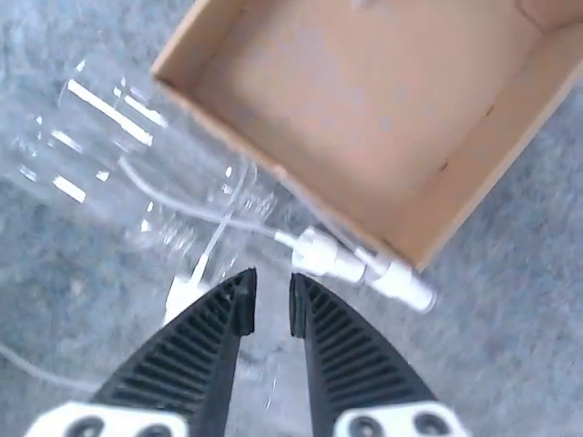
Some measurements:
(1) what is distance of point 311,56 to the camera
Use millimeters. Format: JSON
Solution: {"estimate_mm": 235}
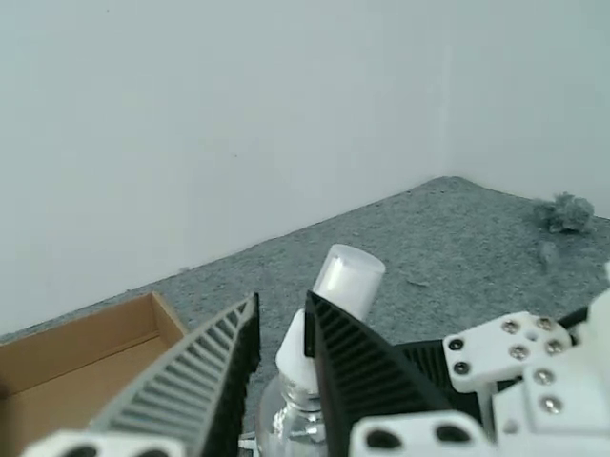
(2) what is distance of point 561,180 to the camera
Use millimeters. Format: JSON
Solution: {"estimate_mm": 729}
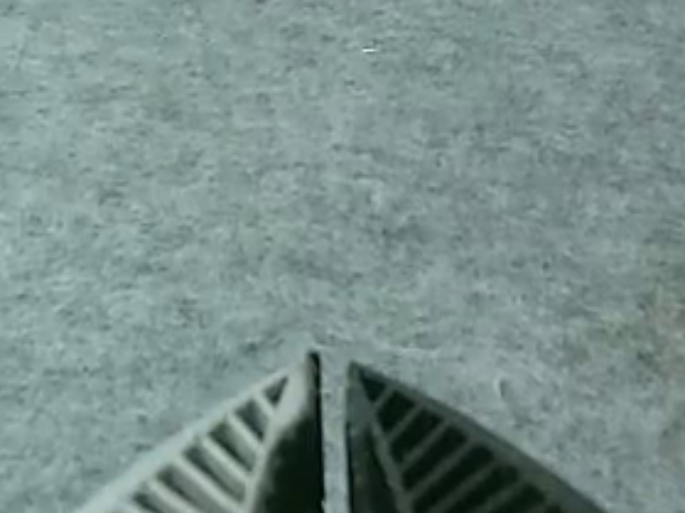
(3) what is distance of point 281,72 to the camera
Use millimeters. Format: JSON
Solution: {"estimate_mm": 395}
